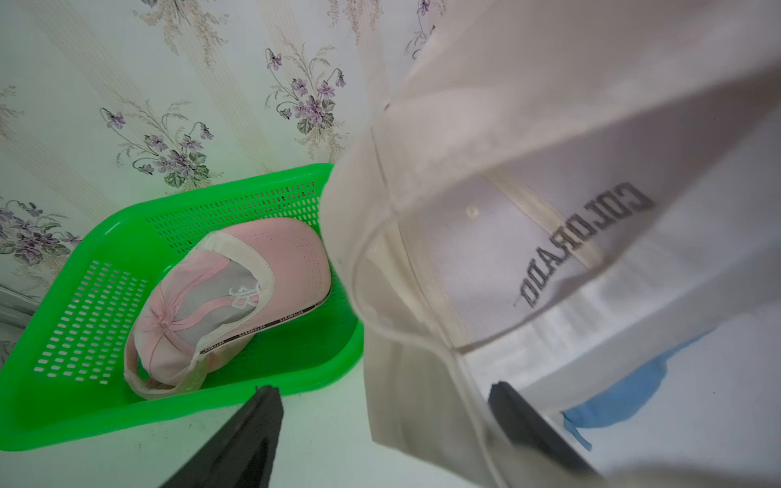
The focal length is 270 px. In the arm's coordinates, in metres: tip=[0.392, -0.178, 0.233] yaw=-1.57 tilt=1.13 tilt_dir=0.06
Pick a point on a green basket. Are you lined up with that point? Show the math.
Green basket: at (66, 393)
Spot straight below the gripper: (415, 440)
Error right in the picture ≈ -0.369 m
Error up in the picture ≈ 0.039 m
Picture right, in the arm's axes = (cos(yaw), sin(yaw)) = (cos(-1.57), sin(-1.57)) = (0.001, -1.000)
Picture up, in the arm's axes = (-sin(yaw), cos(yaw)) = (1.000, 0.001)
Move = error right × picture right + error up × picture up = -0.369 × (0.001, -1.000) + 0.039 × (1.000, 0.001) = (0.039, 0.369) m
Target = tip + move = (0.392, -0.178) + (0.039, 0.369) = (0.431, 0.191) m
Distance to move = √(0.039² + 0.369²) = 0.371 m
Lined up (within 0.02 m)? 0.371 ≥ 0.02, so no
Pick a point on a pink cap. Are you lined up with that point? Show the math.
Pink cap: at (253, 277)
Spot straight below the gripper: (415, 440)
Error right in the picture ≈ -0.214 m
Error up in the picture ≈ 0.179 m
Picture right, in the arm's axes = (cos(yaw), sin(yaw)) = (cos(-1.57), sin(-1.57)) = (0.001, -1.000)
Picture up, in the arm's axes = (-sin(yaw), cos(yaw)) = (1.000, 0.001)
Move = error right × picture right + error up × picture up = -0.214 × (0.001, -1.000) + 0.179 × (1.000, 0.001) = (0.179, 0.214) m
Target = tip + move = (0.392, -0.178) + (0.179, 0.214) = (0.571, 0.036) m
Distance to move = √(0.179² + 0.214²) = 0.279 m
Lined up (within 0.02 m)? 0.279 ≥ 0.02, so no
